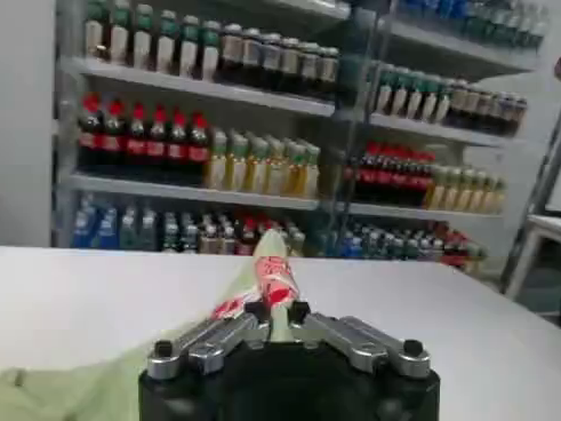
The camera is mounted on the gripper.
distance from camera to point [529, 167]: 2316mm
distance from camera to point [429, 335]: 514mm
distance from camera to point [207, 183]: 1347mm
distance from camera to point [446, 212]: 1708mm
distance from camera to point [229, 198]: 1335mm
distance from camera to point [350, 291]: 596mm
